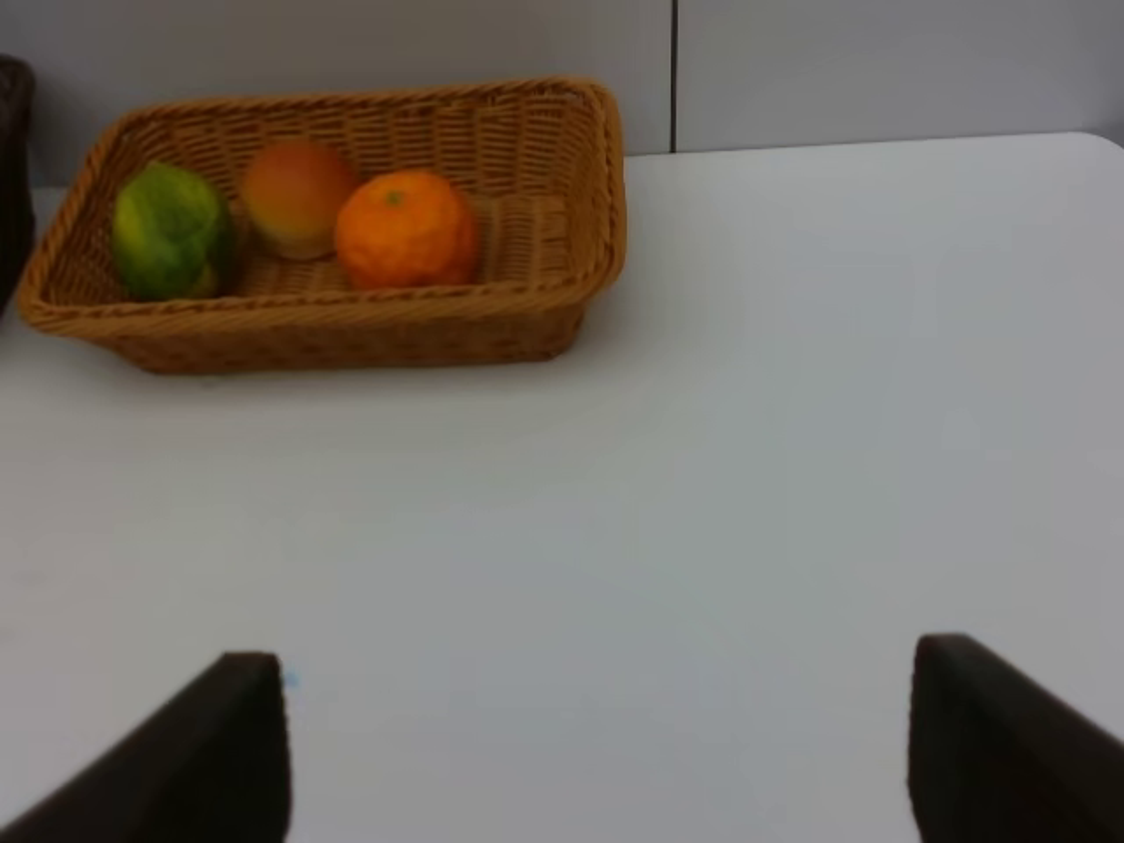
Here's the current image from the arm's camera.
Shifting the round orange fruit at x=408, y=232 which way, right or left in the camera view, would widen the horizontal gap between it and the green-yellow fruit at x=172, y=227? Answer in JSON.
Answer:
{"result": "right"}
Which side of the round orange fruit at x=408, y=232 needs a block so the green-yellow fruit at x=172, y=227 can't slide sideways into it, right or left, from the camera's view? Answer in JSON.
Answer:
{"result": "left"}
